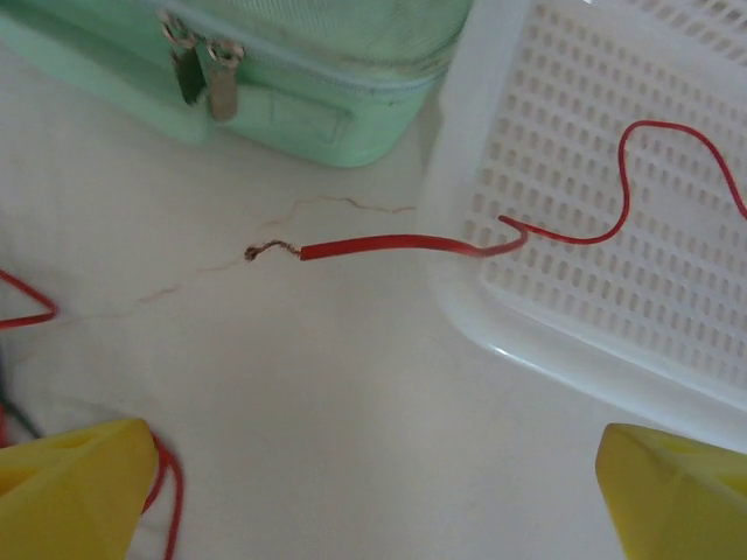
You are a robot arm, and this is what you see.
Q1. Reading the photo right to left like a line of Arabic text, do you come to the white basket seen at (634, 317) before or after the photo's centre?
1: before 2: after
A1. 1

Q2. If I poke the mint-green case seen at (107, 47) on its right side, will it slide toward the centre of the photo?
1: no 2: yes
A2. 1

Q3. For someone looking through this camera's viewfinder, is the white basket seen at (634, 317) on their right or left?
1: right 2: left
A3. 1

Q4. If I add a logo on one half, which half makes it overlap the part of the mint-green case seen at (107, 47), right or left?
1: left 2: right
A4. 1

